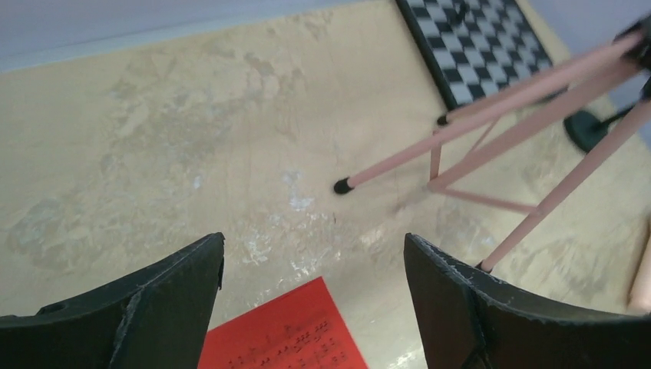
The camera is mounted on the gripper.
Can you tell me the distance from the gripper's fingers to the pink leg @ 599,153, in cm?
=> 27.1 cm
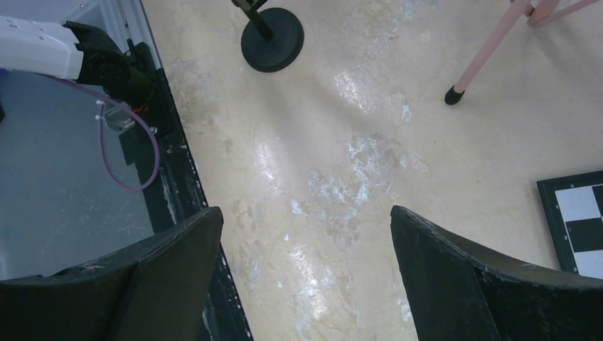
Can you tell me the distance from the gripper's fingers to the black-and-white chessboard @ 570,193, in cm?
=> 37.0 cm
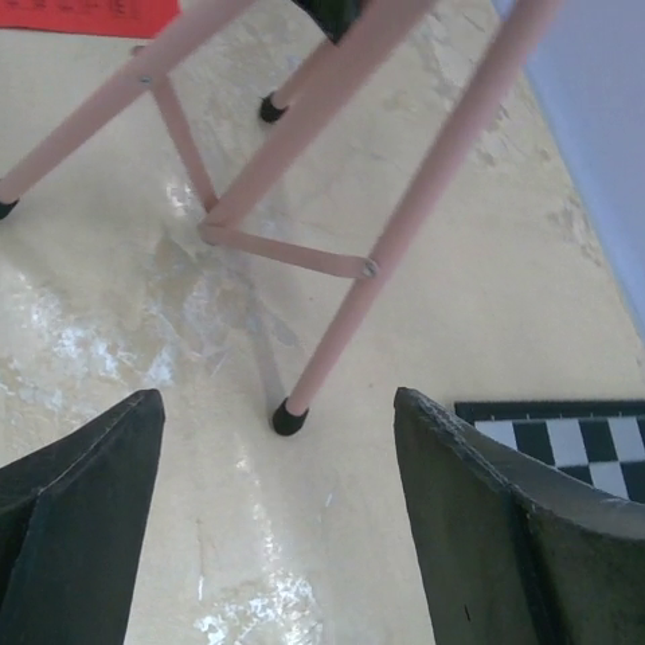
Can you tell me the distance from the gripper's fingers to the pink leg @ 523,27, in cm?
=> 16.5 cm
